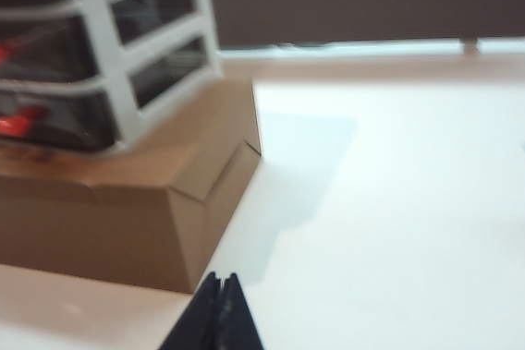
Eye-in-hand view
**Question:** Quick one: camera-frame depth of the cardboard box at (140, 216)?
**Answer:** Approx. 26 centimetres

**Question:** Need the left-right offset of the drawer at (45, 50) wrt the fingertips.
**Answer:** Left 13 centimetres

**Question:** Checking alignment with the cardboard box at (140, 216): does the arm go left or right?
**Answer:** Left

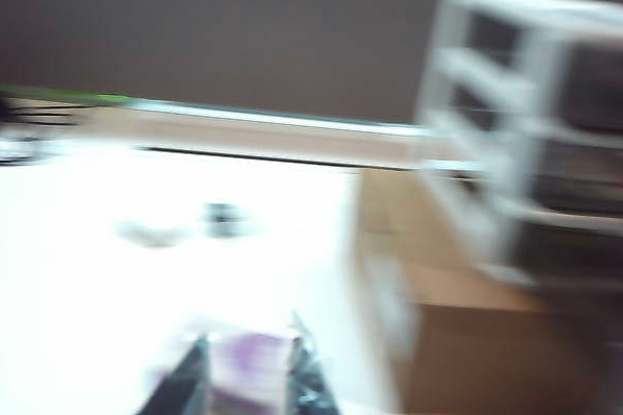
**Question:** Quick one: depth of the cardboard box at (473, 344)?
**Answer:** Approx. 28 centimetres

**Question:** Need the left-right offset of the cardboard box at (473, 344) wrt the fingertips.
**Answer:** Right 11 centimetres

